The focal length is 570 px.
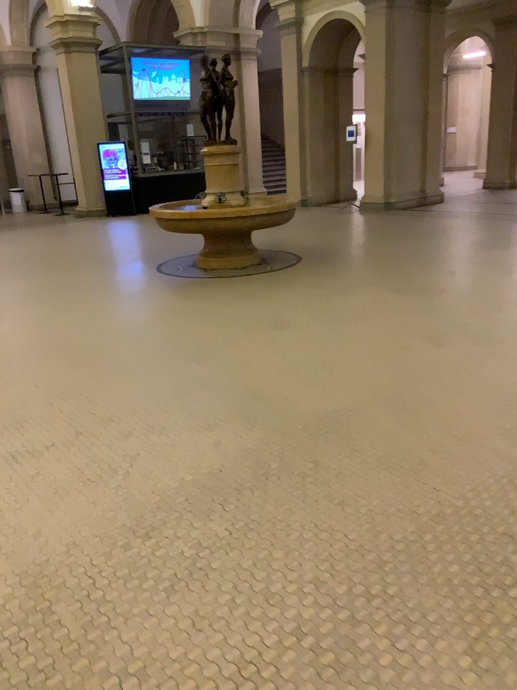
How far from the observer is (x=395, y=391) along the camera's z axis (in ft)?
11.2

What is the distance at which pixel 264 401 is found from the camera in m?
3.38

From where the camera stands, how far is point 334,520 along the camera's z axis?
7.46 feet

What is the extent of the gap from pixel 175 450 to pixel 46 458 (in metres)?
0.65

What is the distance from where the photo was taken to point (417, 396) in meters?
3.33

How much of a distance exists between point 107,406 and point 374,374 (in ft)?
5.49

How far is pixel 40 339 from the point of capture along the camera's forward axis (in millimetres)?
4727

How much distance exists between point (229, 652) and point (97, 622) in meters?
0.45

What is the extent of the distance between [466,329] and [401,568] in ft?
9.14

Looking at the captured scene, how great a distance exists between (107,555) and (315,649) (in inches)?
33.9

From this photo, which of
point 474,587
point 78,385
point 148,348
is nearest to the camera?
point 474,587

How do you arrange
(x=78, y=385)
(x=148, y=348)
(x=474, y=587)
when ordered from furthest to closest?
(x=148, y=348)
(x=78, y=385)
(x=474, y=587)

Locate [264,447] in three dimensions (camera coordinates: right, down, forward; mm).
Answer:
(33, 548, 2855)

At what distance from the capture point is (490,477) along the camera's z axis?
2.49m

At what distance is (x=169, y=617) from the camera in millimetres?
1840

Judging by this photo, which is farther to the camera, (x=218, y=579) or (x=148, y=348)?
(x=148, y=348)

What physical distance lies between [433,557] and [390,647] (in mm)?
437

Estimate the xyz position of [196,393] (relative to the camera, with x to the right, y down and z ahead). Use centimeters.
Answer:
(-38, 35, 355)

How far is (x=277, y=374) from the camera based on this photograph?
3.77 metres

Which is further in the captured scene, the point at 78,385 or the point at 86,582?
the point at 78,385

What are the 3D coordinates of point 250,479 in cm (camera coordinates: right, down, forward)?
(-3, 64, 258)

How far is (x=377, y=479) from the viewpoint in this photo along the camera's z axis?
2.53 meters
